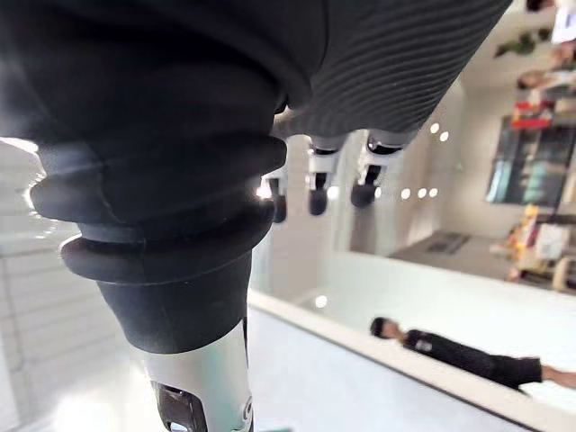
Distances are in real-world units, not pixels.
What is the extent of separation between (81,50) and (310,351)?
2.914ft

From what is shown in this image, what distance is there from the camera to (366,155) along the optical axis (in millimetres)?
143

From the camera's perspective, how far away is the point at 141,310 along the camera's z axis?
2.64 inches

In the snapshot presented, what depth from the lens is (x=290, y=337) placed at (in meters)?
0.871

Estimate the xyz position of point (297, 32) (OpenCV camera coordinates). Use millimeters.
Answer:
(3, -35, 48)

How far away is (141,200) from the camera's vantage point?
51 mm

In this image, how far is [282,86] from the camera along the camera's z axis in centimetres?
5.8

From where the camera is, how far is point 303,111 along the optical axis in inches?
3.23

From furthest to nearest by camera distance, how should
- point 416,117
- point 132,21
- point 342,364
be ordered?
1. point 342,364
2. point 416,117
3. point 132,21

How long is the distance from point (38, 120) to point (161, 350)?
5.9 centimetres

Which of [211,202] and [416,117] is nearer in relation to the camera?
[211,202]

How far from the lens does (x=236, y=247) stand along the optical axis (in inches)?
2.42

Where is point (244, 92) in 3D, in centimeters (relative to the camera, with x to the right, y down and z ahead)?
(-0.7, -2.5, 5.1)

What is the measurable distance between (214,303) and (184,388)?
25 mm

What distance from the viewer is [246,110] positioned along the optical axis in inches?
2.07

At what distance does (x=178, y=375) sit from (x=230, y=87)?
7.4 centimetres

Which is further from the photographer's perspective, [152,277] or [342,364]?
[342,364]

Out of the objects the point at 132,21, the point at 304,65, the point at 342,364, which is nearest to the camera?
the point at 132,21

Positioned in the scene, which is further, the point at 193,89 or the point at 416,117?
the point at 416,117

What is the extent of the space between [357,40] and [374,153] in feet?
0.278

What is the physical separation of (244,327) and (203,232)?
45 mm

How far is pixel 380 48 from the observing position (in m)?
0.056

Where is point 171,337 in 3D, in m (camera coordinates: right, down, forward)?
(-0.029, 0.030, 0.072)
